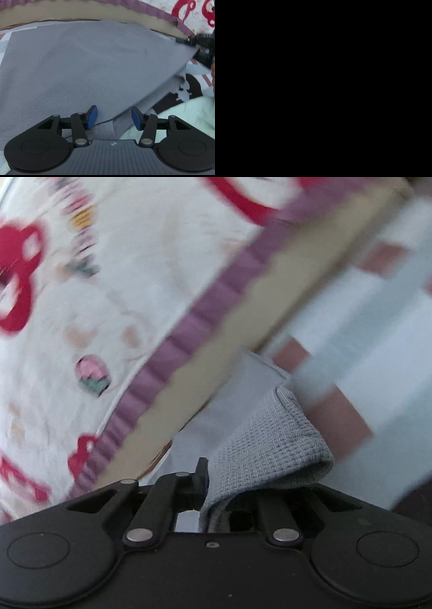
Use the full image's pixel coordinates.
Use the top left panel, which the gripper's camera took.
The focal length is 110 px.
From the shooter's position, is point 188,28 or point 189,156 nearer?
point 189,156

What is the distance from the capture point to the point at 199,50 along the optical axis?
194 millimetres

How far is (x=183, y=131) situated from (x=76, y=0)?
1.418 feet

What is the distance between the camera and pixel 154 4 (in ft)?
1.115

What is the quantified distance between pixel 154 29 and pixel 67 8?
1.303 ft

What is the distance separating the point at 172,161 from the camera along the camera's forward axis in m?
0.042

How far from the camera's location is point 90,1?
1.003 feet

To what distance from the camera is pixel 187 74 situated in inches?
12.85

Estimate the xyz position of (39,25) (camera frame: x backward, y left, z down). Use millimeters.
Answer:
(-302, 249, -219)

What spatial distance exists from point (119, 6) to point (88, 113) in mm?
404

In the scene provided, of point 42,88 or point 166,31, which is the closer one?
point 42,88

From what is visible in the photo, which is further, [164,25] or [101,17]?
[164,25]

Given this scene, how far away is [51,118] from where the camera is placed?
0.294ft

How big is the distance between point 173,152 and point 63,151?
6.2 centimetres

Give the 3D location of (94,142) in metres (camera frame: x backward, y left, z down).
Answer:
(-0.064, 0.008, 0.034)

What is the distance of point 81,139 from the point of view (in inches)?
2.58

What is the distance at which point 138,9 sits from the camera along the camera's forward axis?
360 millimetres
